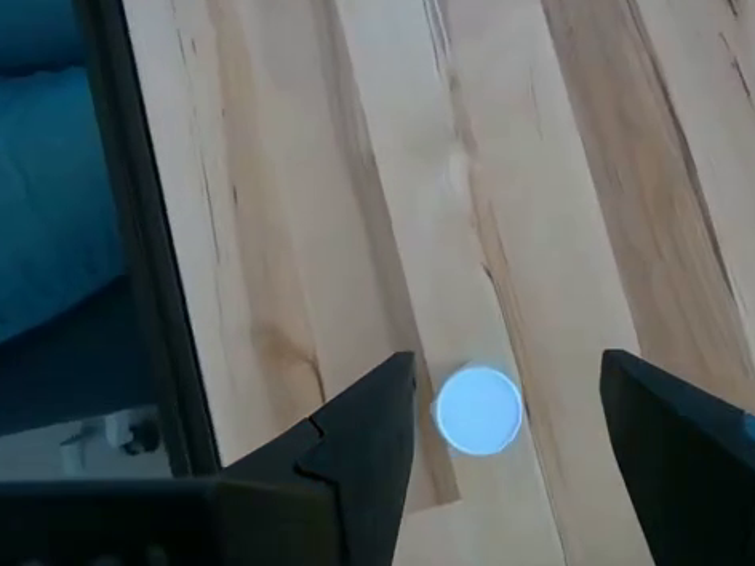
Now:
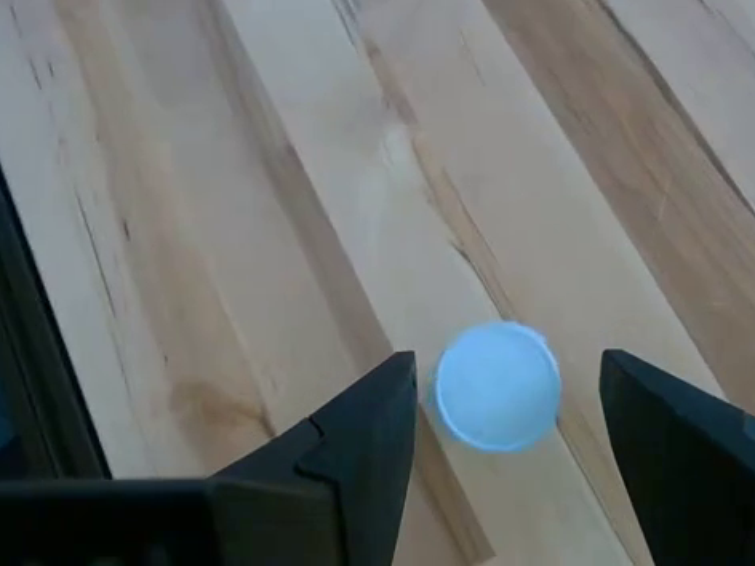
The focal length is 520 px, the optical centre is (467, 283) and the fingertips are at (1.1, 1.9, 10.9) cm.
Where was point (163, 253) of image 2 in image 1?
[260, 221]
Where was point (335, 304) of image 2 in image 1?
[382, 293]
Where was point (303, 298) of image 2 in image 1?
[359, 282]
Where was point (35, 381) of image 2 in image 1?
[158, 298]
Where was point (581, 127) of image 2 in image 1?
[611, 188]
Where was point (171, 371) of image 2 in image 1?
[253, 313]
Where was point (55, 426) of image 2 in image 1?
[168, 334]
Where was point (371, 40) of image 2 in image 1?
[455, 74]
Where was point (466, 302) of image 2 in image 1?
[482, 316]
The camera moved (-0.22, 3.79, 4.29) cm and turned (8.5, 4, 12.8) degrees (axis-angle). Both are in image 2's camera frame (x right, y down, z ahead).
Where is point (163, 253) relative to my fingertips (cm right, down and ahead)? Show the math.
In image 1: (260, 221)
Lens distortion: small
With the camera's turn undone = (260, 221) rotated by (-8.5, -4, -12.8) degrees = (217, 350)
Parallax in y = 350 - 253 = 97 px
Pixels from centre = 350 - 283 = 67 px
Depth = (focal length · move down - pixels from centre · move ahead) / parallax = (520 · 3.79 - 67 · 4.29) / 97 = (1970.8 - 287.43) / 97 = 1683.37 / 97 = 17.4 cm
Right of the camera = (x - centre x) · depth / focal length = (163 - 467) · 17.4 / 520 = -10.2 cm
Down from the camera = (y - centre y) · depth / focal length = (253 - 283) · 17.4 / 520 = -1.0 cm
From the fingertips = (right, down, depth) - fingertips = (-10.2, -1.0, 17.4) - (1.1, 1.9, 10.9) = (-11.3, -2.9, 6.5) cm
Between the fingers? no
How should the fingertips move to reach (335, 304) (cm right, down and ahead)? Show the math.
In image 1: (382, 293)
Lens distortion: small
With the camera's turn undone = (382, 293) rotated by (-8.5, -4, -12.8) degrees = (356, 394)
Parallax in y = 394 - 304 = 90 px
Pixels from centre = 394 - 283 = 111 px
Depth = (focal length · move down - pixels from centre · move ahead) / parallax = (520 · 3.79 - 111 · 4.29) / 90 = (1970.8 - 476.19) / 90 = 1494.61 / 90 = 16.6 cm
Right of the camera = (x - centre x) · depth / focal length = (335 - 467) · 16.6 / 520 = -4.2 cm
Down from the camera = (y - centre y) · depth / focal length = (304 - 283) · 16.6 / 520 = 0.7 cm
From the fingertips = (right, down, depth) - fingertips = (-4.2, 0.7, 16.6) - (1.1, 1.9, 10.9) = (-5.3, -1.2, 5.7) cm
Between the fingers? no
